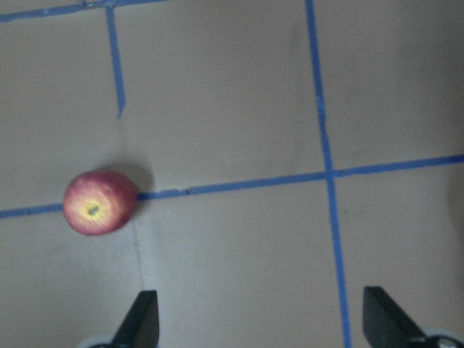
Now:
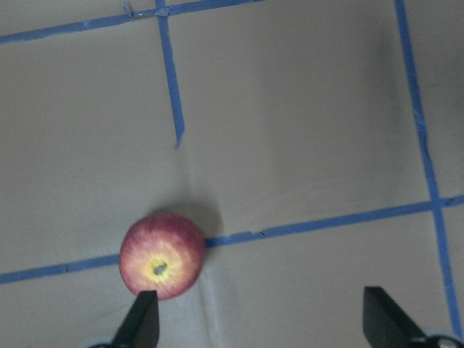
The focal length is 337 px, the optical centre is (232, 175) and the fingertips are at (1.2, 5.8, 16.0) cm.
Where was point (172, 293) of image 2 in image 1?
[102, 230]
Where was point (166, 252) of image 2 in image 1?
[97, 198]
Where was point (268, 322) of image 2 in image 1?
[188, 262]
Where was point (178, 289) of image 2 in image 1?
[107, 227]
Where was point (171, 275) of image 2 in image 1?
[101, 215]
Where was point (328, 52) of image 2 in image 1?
[247, 43]
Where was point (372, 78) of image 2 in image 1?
[283, 67]
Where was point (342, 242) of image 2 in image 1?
[251, 201]
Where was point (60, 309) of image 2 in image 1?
[23, 244]
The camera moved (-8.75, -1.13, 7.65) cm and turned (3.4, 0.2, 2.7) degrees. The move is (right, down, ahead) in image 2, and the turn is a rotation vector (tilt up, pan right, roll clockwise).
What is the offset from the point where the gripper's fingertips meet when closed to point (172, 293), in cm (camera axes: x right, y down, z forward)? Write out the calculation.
Same point in image 1: (102, 230)
Lens distortion: small
With the camera's turn undone = (102, 230) rotated by (-3.4, -0.2, -2.7) degrees = (102, 257)
Disparity in x = 102 − 172 = -70 px
Pixels from centre = 102 − 232 = -130 px
Depth = (focal length × move right − pixels from centre × move ahead) ÷ disparity = (337 × (-8.75) − (-130) × 7.65) ÷ (-70) = (-2948.75 − (-994.5)) ÷ (-70) = -1954.25 ÷ (-70) = 27.9 cm
Right of the camera = (x − centre x) × depth ÷ focal length = (172 − 232) × 27.9 ÷ 337 = -5.0 cm
Down from the camera = (y − centre y) × depth ÷ focal length = (293 − 175) × 27.9 ÷ 337 = 9.8 cm
Offset = (right, down, depth) − fingertips = (-5.0, 9.8, 27.9) − (1.2, 5.8, 16.0) = (-6.2, 4.0, 11.9) cm
Between the fingers? no
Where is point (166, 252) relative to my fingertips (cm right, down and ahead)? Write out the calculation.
Same point in image 1: (97, 198)
Lens distortion: small
With the camera's turn undone = (97, 198) rotated by (-3.4, -0.2, -2.7) degrees = (96, 225)
Disparity in x = 96 − 166 = -70 px
Pixels from centre = 96 − 232 = -136 px
Depth = (focal length × move right − pixels from centre × move ahead) ÷ disparity = (337 × (-8.75) − (-136) × 7.65) ÷ (-70) = (-2948.75 − (-1040.4)) ÷ (-70) = -1908.35 ÷ (-70) = 27.3 cm
Right of the camera = (x − centre x) × depth ÷ focal length = (166 − 232) × 27.3 ÷ 337 = -5.3 cm
Down from the camera = (y − centre y) × depth ÷ focal length = (252 − 175) × 27.3 ÷ 337 = 6.2 cm
Offset = (right, down, depth) − fingertips = (-5.3, 6.2, 27.3) − (1.2, 5.8, 16.0) = (-6.5, 0.4, 11.3) cm
Between the fingers? no
